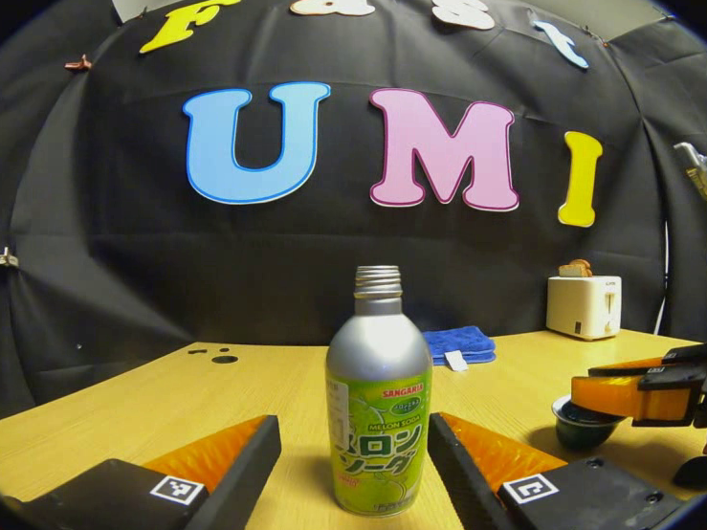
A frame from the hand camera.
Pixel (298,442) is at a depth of 0.266m.
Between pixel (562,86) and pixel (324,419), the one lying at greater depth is pixel (562,86).
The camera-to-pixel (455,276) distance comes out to 0.683m.
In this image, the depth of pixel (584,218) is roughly 0.684m.
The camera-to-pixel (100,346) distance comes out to 0.521m.
